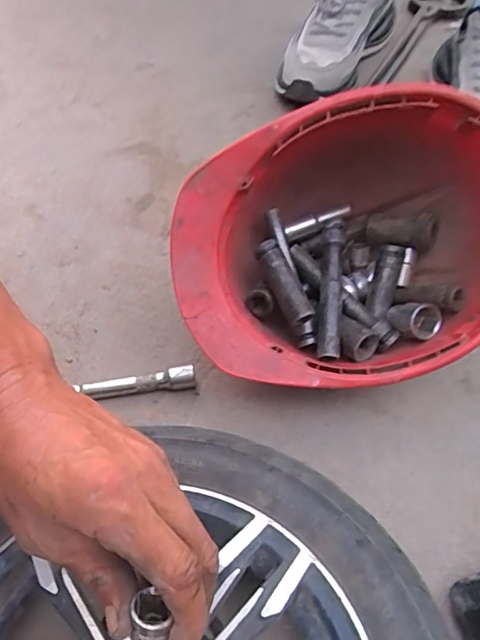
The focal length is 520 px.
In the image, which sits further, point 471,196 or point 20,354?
point 471,196

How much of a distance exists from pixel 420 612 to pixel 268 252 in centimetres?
30.6

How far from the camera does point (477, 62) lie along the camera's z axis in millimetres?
689

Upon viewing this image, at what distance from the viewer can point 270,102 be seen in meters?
0.778

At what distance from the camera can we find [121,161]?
68.8 cm

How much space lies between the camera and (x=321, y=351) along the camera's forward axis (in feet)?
1.508

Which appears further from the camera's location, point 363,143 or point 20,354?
point 363,143

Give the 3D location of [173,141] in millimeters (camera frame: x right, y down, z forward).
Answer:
(-93, -231, 735)

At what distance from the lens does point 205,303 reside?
1.438 feet

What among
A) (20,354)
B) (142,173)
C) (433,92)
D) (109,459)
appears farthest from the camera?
(142,173)

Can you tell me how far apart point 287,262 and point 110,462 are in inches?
12.26

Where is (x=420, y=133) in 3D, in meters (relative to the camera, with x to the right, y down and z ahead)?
(0.142, -0.145, 0.469)

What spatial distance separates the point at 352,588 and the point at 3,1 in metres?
1.068

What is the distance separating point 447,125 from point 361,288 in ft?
0.488

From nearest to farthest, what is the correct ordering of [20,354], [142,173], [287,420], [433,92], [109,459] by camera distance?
[109,459] → [20,354] → [433,92] → [287,420] → [142,173]

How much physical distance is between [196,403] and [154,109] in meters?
0.478

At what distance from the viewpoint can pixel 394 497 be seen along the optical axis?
435mm

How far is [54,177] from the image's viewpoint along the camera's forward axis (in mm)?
654

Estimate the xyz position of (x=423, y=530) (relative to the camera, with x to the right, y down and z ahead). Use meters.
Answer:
(0.148, 0.173, 0.418)

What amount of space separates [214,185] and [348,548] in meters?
0.292

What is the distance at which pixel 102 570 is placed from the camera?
21.5cm

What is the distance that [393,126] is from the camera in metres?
0.467
